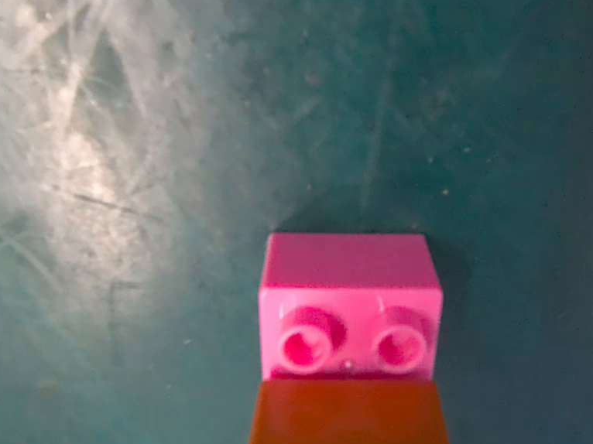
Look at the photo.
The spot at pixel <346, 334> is 2.2 centimeters above the table.
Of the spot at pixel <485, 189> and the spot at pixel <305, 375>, the spot at pixel <305, 375> is higher.
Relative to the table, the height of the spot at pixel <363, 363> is 2.3 centimeters.
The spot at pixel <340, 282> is 1.8 centimeters above the table.
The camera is 9.4 centimeters above the table.
